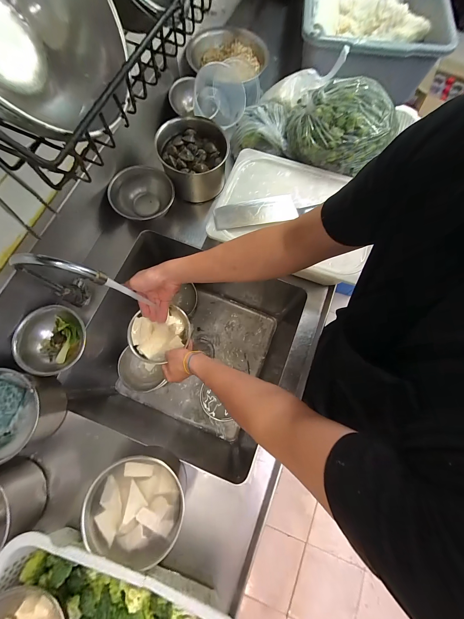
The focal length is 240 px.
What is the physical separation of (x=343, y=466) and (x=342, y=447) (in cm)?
1.9

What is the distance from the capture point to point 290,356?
622 mm

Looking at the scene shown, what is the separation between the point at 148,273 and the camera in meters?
0.495

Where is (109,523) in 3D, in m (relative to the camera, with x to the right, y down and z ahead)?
(-0.225, 0.391, 0.443)

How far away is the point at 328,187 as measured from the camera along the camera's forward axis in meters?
0.646

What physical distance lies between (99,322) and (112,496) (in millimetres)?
513

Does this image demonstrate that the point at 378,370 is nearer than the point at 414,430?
No

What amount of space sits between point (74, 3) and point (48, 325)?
563mm

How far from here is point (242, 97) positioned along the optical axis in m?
0.776

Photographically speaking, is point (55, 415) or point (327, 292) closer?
point (55, 415)

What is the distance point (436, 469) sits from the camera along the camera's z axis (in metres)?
0.169

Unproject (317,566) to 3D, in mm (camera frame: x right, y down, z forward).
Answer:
(409, 1228, 1159)

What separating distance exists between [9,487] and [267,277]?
645 mm

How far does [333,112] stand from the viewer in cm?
58.5

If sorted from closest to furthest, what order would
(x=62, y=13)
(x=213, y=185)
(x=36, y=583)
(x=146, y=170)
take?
(x=62, y=13) → (x=36, y=583) → (x=146, y=170) → (x=213, y=185)

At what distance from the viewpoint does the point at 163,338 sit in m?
0.614

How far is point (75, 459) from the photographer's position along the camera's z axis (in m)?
0.597

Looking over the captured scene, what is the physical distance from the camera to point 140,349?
0.609 m

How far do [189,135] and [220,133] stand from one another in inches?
3.84

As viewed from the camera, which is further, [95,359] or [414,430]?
[95,359]

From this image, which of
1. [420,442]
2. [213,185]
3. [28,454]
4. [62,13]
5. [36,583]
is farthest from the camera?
[213,185]

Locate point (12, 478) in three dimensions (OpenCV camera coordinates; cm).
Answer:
(-43.9, 33.8, 48.6)

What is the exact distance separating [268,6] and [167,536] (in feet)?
5.235
